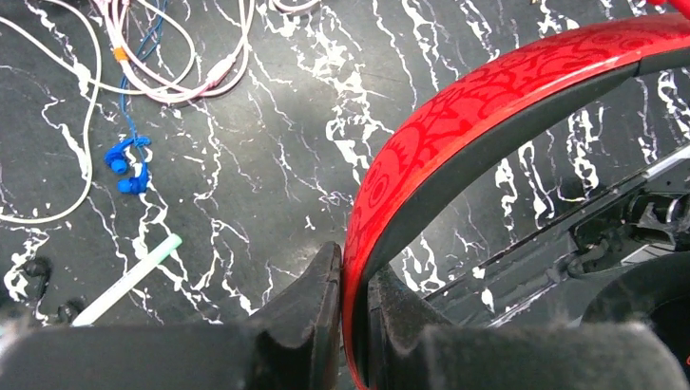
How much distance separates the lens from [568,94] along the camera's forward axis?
0.287 ft

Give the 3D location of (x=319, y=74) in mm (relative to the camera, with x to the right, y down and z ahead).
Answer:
(-25, -122, 418)

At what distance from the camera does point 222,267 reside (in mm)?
405

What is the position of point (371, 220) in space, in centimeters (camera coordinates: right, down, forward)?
(0.7, 0.6, 10.3)

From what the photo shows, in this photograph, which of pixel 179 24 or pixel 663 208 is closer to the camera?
pixel 179 24

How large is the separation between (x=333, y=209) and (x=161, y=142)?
0.176 metres

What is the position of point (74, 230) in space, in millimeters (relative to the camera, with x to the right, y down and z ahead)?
(-246, 32, 378)

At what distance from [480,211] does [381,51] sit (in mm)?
205

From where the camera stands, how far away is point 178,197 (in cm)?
39.5

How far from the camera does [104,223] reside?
0.383 meters

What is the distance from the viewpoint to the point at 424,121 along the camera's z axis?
0.345ft

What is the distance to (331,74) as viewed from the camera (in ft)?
1.378

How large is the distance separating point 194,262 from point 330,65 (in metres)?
0.237

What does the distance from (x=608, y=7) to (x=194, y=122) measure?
19.55 inches

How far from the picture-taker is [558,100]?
8.8cm

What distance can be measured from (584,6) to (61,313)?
0.640 m

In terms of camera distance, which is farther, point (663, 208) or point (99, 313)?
point (663, 208)

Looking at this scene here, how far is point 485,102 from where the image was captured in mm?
93

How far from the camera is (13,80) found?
0.365 m

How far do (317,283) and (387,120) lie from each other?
0.351 metres
